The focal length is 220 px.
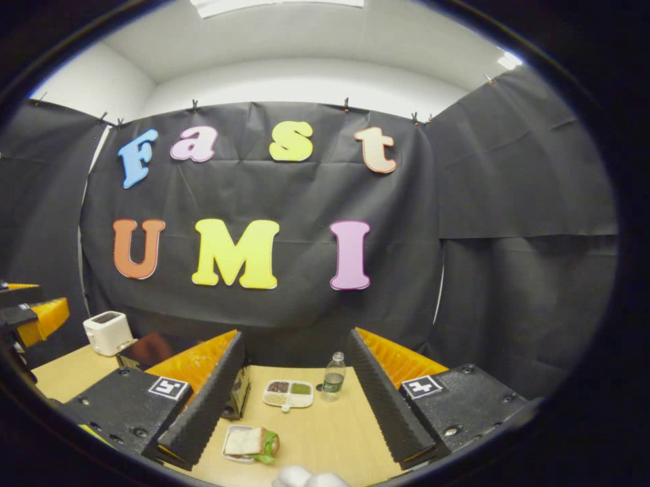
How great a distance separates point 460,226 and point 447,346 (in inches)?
21.45

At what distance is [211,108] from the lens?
0.79 metres

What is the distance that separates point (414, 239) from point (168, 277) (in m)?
1.01

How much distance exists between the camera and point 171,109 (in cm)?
74.0

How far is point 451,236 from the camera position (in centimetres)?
78.1

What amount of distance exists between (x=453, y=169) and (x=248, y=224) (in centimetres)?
89.9

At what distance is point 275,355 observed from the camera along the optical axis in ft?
2.45

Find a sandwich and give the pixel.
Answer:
(250, 443)

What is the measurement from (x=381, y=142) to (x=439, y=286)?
0.77 meters

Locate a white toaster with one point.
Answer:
(108, 333)

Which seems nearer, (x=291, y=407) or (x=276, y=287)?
(x=291, y=407)

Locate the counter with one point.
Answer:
[319, 439]

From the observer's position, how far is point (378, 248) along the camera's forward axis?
83.0cm

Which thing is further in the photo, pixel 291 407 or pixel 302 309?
pixel 302 309

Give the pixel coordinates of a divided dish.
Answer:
[288, 393]

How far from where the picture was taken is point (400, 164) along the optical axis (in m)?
0.89

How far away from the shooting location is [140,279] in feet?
2.13

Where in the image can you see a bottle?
[334,375]

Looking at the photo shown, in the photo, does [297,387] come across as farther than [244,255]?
No

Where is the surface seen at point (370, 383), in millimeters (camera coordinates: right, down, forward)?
(29, 85, 94)

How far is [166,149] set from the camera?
71.7cm

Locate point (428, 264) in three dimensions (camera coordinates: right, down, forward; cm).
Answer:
(44.1, 9.8, 84.4)
